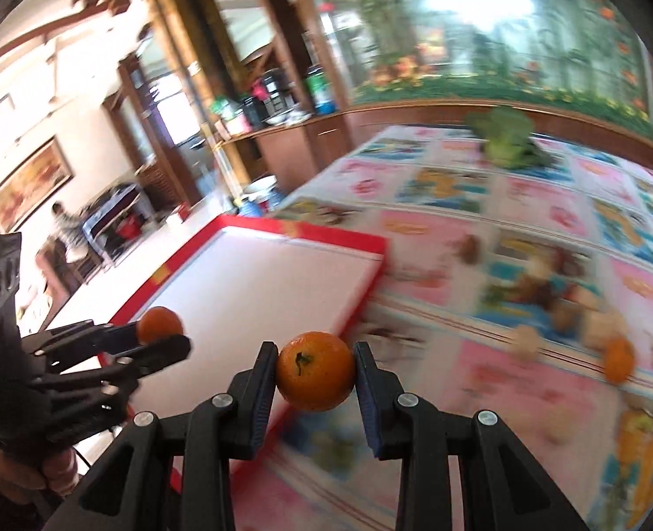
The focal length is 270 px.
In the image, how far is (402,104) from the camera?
109.6 centimetres

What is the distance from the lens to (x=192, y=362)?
20.9 cm

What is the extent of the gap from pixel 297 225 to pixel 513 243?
23.0 centimetres

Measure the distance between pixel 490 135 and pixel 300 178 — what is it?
4.587ft

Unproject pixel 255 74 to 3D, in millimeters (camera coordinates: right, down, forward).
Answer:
(-513, -1444, 1620)

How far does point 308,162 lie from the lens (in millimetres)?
1489

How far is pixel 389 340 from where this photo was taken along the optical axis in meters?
0.19

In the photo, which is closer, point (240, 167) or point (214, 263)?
point (214, 263)

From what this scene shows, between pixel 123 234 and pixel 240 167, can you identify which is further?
pixel 123 234

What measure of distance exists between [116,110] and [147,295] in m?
4.90

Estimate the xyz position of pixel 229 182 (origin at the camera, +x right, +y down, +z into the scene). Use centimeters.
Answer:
(-78.7, -69.3, 205.9)

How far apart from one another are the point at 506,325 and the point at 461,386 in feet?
0.20

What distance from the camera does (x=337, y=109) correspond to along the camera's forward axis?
4.315ft

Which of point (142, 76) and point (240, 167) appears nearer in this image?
point (240, 167)

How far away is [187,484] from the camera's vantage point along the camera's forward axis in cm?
3.9

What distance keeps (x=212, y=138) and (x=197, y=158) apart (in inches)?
85.65

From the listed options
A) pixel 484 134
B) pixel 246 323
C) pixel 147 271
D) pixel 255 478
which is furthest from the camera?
pixel 147 271

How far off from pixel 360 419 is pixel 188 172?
12.471ft

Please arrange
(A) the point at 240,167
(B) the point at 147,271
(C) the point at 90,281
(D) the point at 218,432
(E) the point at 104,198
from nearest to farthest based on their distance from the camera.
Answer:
(D) the point at 218,432
(A) the point at 240,167
(B) the point at 147,271
(C) the point at 90,281
(E) the point at 104,198

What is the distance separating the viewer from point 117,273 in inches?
98.48

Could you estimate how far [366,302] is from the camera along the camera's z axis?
216 mm

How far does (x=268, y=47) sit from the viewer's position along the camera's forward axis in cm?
141.6

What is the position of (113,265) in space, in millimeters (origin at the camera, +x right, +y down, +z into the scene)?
(-2723, -41, 2678)
